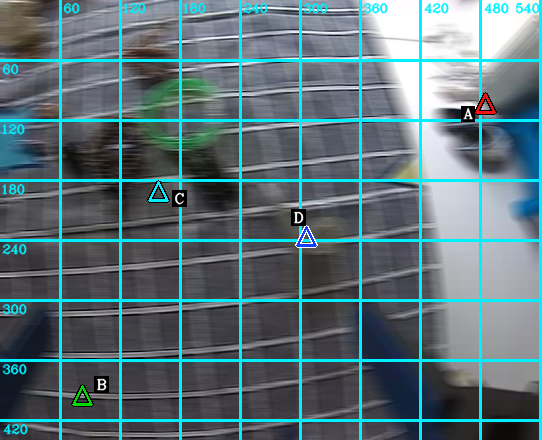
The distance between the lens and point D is 299 millimeters.
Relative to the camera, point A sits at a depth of 1039 millimeters.
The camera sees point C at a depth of 313 millimeters.
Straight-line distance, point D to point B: 250 millimeters.
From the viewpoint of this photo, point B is 265 millimeters away.
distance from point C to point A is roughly 1194 millimeters
